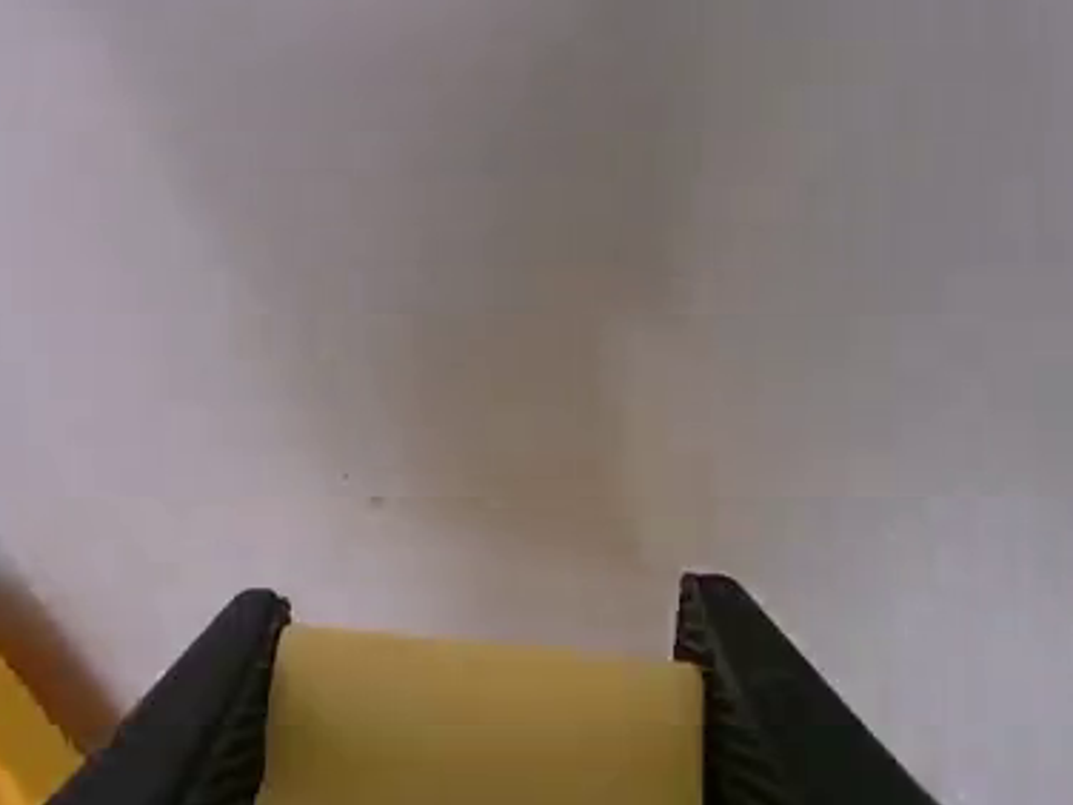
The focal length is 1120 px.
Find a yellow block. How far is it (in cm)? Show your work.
Pixel: (480, 780)
Edge pixels: (267, 766), (701, 775)
Apparent size = √((701 - 267)² + (775 - 766)²) = 434 px
Physical size ≈ 3.1 cm
Depth = focal length · physical size / apparent size = 1120 · 3.1 / 434 = 8.0 cm
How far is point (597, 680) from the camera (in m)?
0.085
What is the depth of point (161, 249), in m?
0.118
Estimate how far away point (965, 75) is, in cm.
9.2
